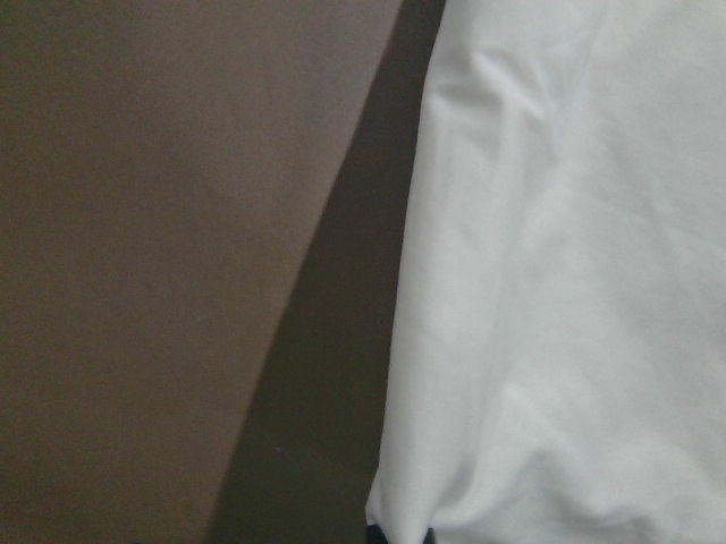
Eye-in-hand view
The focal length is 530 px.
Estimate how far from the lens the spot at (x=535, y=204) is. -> I'd estimate 8.4 inches.
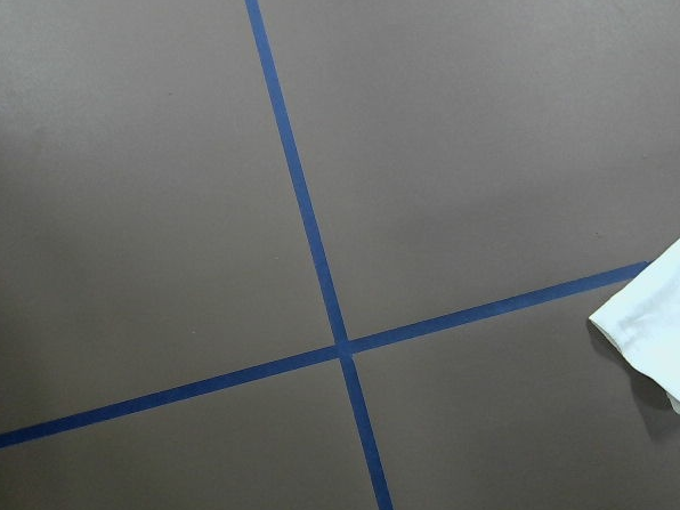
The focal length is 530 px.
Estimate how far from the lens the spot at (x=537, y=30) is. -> I'd estimate 16.6 inches.
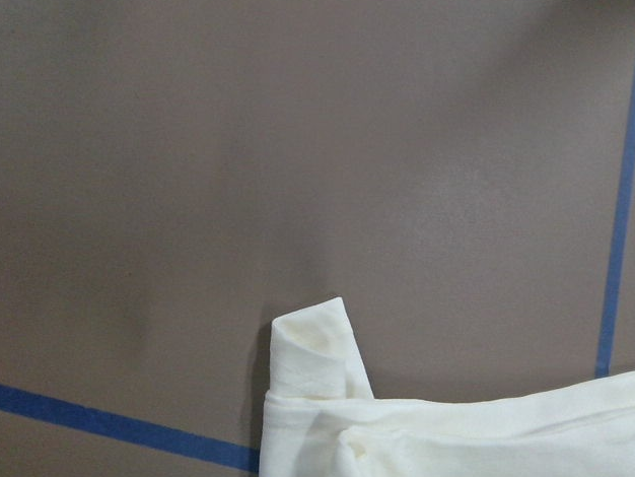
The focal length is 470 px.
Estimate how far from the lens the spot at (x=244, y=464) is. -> I'd estimate 8.5 inches.
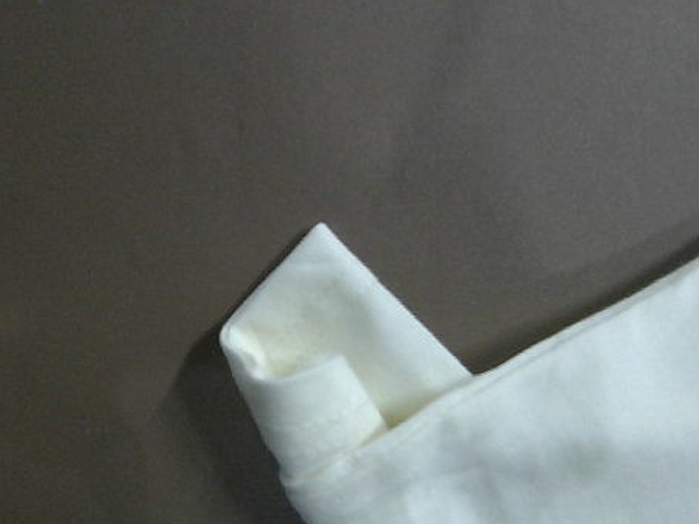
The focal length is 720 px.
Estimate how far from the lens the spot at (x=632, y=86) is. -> I'd estimate 6.9 inches.
